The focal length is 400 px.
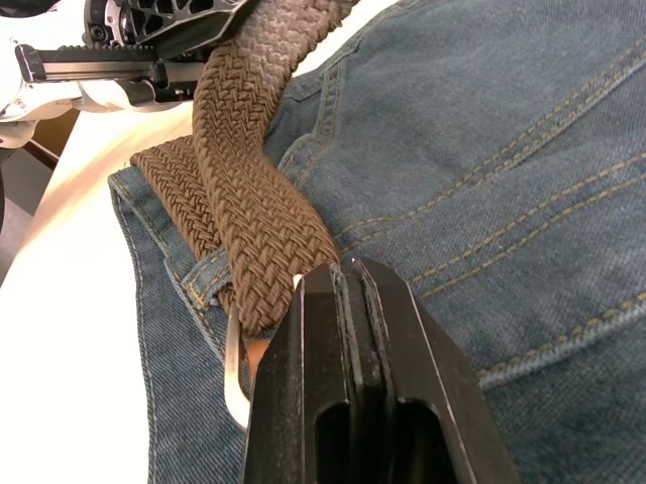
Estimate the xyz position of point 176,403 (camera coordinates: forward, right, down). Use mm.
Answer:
(129, -48, 55)

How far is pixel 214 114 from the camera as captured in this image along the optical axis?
0.152 m

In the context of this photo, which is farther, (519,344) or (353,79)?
(353,79)

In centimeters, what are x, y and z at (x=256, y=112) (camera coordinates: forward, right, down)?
(16.5, -2.8, -5.2)

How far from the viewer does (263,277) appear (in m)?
0.103

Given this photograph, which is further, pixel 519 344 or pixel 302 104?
pixel 302 104

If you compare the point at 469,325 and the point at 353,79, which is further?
the point at 353,79

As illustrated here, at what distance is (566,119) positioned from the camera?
14.9 cm

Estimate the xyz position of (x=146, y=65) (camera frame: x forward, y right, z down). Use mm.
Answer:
(179, -80, -78)

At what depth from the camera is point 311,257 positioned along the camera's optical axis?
0.349 feet

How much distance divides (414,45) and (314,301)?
0.220m

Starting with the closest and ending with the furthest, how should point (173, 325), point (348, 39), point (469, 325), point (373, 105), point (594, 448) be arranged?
point (594, 448) → point (469, 325) → point (173, 325) → point (373, 105) → point (348, 39)

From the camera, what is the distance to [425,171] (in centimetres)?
16.2

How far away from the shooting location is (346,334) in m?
0.064

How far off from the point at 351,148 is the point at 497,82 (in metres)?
0.073

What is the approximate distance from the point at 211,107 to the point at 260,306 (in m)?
0.091

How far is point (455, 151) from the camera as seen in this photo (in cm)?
16.3

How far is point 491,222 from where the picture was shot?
0.410ft

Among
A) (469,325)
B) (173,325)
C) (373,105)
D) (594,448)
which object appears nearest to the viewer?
(594,448)

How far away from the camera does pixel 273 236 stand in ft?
0.352

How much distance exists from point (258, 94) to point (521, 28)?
14.0 centimetres

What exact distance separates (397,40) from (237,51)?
0.451 ft
